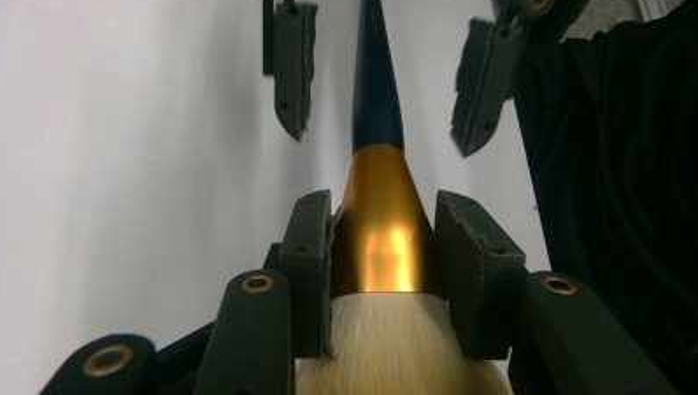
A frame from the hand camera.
Q1. farther from camera: the spot at x=684, y=383 than the spot at x=234, y=130?
A1. yes

Q2. the depth at the spot at x=262, y=223, in inches?
A2. 7.7 inches

Q3. i need the depth for the spot at x=507, y=202
(Unit: inches)
A3. 8.1 inches

Q4. Please identify which of the spot at x=511, y=146 and the spot at x=672, y=150 is nearest the camera.
A4. the spot at x=511, y=146

Q5. What's the distance from my viewpoint to the spot at x=7, y=334, in inches?
A5. 6.9 inches

Q6. How far apart are the spot at x=234, y=130 and the spot at x=511, y=146 in real space, point to point, in inches?
A6. 6.1 inches

Q7. How far off is the spot at x=7, y=334 from the spot at x=672, y=150, in inches?
A7. 15.6 inches

Q8. I need the actual distance from the spot at x=262, y=223 to the spot at x=684, y=383, not the on-screen one. (Unit: inches)
A8. 11.5 inches

